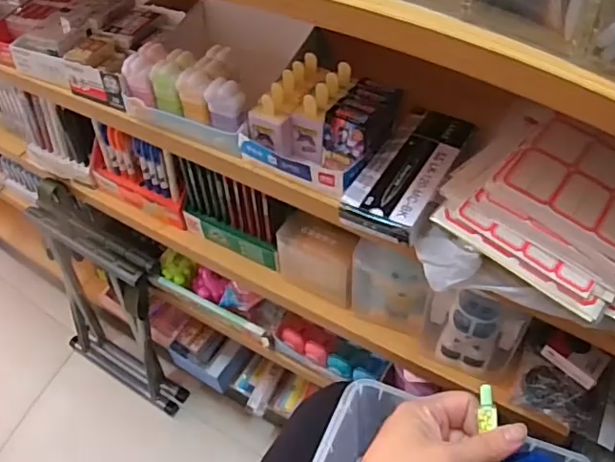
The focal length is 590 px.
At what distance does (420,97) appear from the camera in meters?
0.56

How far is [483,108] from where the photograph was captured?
53.8 cm

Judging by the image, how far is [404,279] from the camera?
0.59 m

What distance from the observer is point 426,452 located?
11.85 inches

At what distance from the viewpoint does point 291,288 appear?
710mm

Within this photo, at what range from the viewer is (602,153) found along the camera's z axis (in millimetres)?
432

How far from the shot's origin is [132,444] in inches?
45.10

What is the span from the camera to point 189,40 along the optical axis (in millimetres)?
640

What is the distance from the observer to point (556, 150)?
1.420 ft
